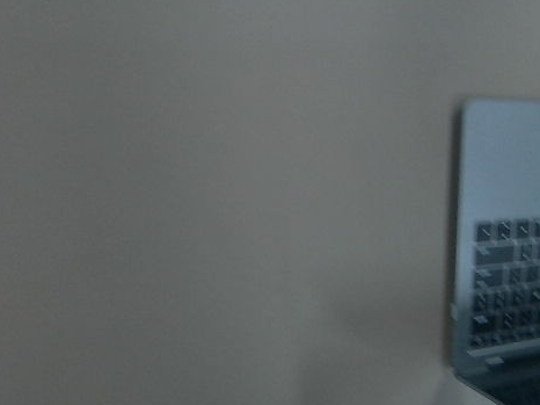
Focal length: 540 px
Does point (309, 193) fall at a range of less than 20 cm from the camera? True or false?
False

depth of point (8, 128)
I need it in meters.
Around 0.296 m

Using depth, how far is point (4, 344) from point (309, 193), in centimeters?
Around 20.3 cm

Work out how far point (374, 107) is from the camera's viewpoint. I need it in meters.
Around 0.375 m

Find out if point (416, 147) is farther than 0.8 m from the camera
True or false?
False

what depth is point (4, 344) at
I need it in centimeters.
Around 30.1 cm

